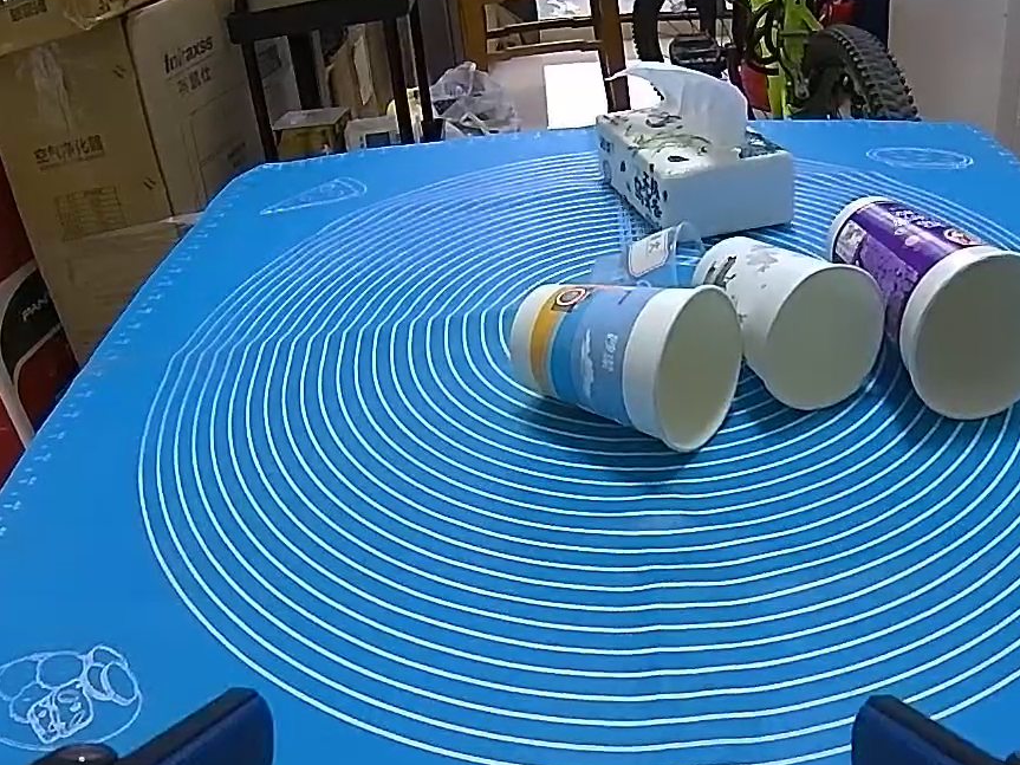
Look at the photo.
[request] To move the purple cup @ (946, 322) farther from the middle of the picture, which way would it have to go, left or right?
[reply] Right
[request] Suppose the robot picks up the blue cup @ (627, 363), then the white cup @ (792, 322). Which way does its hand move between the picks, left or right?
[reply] Right
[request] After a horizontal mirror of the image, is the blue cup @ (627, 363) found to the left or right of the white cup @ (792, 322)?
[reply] Right
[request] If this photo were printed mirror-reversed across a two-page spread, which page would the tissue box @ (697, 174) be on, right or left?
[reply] Left
